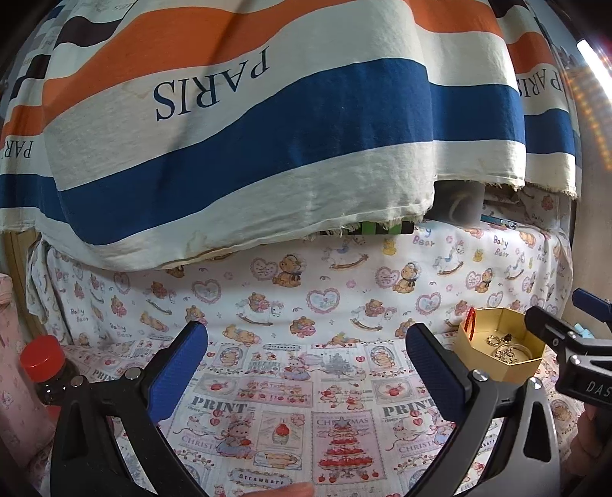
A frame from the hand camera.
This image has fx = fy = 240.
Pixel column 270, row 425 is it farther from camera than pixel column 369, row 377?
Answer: No.
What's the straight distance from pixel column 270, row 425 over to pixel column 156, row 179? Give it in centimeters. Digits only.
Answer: 23.3
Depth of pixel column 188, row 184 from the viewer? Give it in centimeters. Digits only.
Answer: 17.7
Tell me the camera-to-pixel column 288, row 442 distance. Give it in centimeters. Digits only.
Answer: 14.2
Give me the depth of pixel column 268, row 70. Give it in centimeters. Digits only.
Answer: 14.2
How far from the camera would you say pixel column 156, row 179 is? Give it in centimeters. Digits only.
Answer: 17.0
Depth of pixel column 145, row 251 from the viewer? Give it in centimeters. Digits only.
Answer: 18.9
